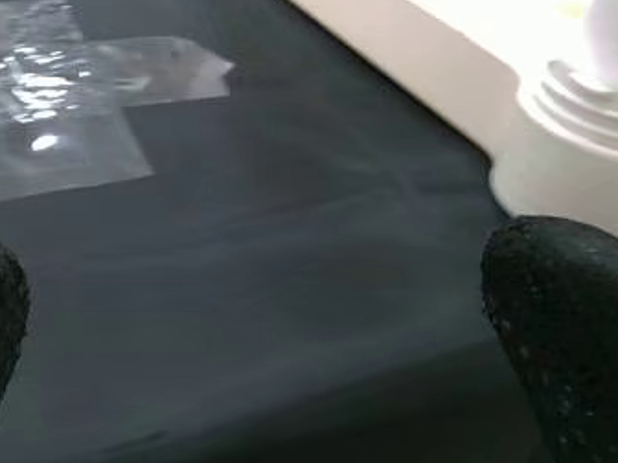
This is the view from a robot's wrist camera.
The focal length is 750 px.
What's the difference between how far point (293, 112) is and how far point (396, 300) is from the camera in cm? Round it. 8
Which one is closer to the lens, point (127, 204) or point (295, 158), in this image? point (127, 204)
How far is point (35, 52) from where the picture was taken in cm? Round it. 30
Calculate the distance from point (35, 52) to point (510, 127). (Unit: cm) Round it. 19
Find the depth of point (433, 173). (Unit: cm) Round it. 28
